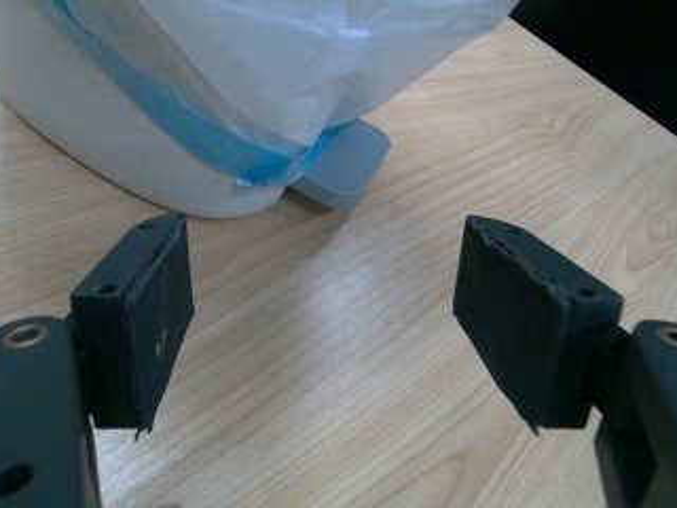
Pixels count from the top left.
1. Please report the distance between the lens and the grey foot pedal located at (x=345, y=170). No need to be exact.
23 cm
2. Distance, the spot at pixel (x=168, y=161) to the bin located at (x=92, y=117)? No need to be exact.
4 cm
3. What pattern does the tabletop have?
Light wood grain
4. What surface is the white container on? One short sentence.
It is on a pale, wood-look surface.
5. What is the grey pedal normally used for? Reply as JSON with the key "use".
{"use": "opening the bin's lid by foot"}
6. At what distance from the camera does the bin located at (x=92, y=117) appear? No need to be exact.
18 cm
